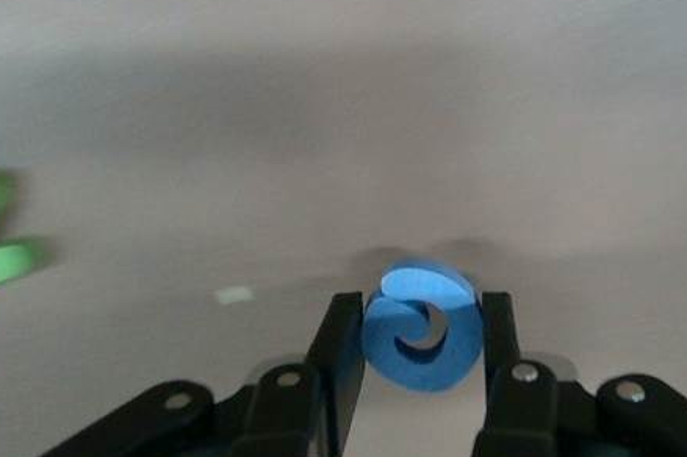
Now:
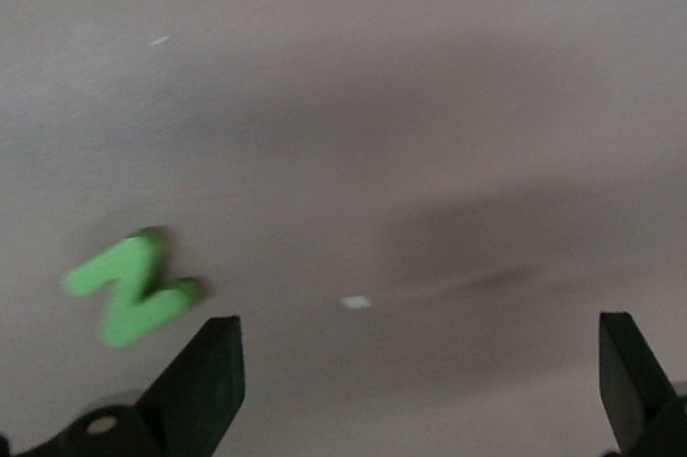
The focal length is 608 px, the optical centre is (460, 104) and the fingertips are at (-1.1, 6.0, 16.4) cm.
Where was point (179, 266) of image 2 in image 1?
[24, 221]
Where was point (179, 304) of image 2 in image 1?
[14, 266]
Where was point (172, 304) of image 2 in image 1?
[6, 265]
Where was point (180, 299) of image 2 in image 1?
[17, 261]
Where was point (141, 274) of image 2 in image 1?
out of view
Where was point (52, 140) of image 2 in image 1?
out of view
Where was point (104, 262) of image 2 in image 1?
out of view
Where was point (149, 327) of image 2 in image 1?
out of view
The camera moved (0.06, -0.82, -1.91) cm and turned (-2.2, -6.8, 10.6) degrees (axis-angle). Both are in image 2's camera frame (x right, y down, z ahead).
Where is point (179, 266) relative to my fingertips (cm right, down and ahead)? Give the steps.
In image 1: (24, 221)
Lens distortion: small
With the camera's turn undone = (24, 221) rotated by (2.2, 6.8, -10.6) degrees = (152, 255)
Disparity in x = 152 - 179 = -27 px
Pixels from centre = 152 - 460 = -308 px
Depth = (focal length * move right - pixels from centre * move ahead) / disparity = (608 * 0.06 - (-308) * (-1.91)) / (-27) = (36.48 - 588.28) / (-27) = -551.8 / (-27) = 20.4 cm
Right of the camera = (x - centre x) * depth / focal length = (179 - 460) * 20.4 / 608 = -9.4 cm
Down from the camera = (y - centre y) * depth / focal length = (266 - 104) * 20.4 / 608 = 5.4 cm
Offset = (right, down, depth) - fingertips = (-9.4, 5.4, 20.4) - (-1.1, 6.0, 16.4) = (-8.3, -0.6, 4.0) cm
Between the fingers? no
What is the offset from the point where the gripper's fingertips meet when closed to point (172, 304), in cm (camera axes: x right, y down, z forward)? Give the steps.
In image 1: (6, 265)
Lens distortion: small, but the shift is too small to rely on once the turn is undone
Depth by eye ≈ 19.4 cm
Right of the camera ≈ -9.3 cm
Down from the camera ≈ 6.5 cm
Offset = (right, down, depth) - fingertips = (-9.3, 6.5, 19.4) - (-1.1, 6.0, 16.4) = (-8.2, 0.5, 3.0) cm
Between the fingers? no
